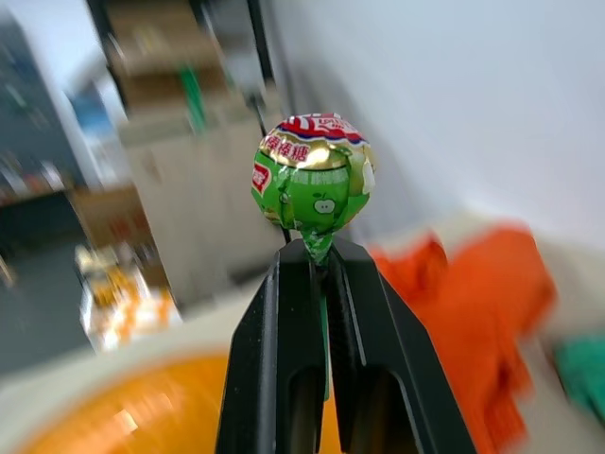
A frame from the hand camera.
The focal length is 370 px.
Operator: In this photo, does the point at (x=435, y=366) lie less than 0.1 meters from the point the shot was taken from? Write 1 for yes and 0 for no.
Robot: 1
Operator: How far away from the viewer does the point at (x=174, y=171) sit in m?
Robot: 0.918
Operator: Work out how far the candy ball at (x=312, y=174) is from the camera's viewpoint. Answer in m.
Robot: 0.073
Operator: What depth does the camera see the point at (x=449, y=393) at in m?
Robot: 0.058
Operator: What distance is the point at (x=308, y=132) from the camera at in m?
Robot: 0.079
Operator: Find the distance between the point at (x=492, y=332) and the camera. Answer in m.
Robot: 0.342
